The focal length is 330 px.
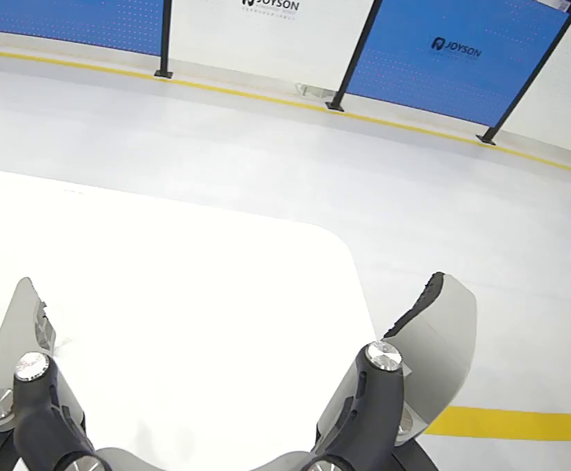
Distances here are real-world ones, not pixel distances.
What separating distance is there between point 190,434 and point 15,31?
3397 mm

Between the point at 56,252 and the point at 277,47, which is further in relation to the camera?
the point at 277,47

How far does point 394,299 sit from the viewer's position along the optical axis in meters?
1.488

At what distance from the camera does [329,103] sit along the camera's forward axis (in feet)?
10.016

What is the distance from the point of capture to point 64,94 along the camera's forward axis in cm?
196.6

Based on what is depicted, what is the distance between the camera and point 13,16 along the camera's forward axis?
2.229 metres

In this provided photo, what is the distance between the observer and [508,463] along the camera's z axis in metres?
1.205

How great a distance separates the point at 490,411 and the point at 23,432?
1.656 meters

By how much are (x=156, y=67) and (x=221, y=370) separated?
3.006 m

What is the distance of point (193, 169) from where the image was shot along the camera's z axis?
1.755m

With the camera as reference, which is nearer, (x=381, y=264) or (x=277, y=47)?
(x=381, y=264)

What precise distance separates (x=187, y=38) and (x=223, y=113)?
803 mm

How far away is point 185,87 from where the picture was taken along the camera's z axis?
8.305ft

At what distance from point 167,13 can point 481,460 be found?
10.506 feet

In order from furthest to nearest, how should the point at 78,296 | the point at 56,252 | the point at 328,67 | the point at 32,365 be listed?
the point at 328,67 → the point at 56,252 → the point at 78,296 → the point at 32,365

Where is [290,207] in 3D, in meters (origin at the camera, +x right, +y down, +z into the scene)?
(0.000, -0.132, 1.760)

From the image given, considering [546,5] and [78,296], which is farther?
[546,5]

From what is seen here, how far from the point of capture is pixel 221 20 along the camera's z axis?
257.2 cm

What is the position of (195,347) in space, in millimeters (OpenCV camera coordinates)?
(-84, 103, 285)

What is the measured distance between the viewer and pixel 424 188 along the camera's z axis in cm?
237.3

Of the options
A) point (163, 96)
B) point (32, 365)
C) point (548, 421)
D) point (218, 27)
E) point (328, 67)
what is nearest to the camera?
point (32, 365)

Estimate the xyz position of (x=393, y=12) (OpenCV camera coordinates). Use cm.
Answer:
(78.3, -164.6, 268.1)

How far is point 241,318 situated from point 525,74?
3741 millimetres
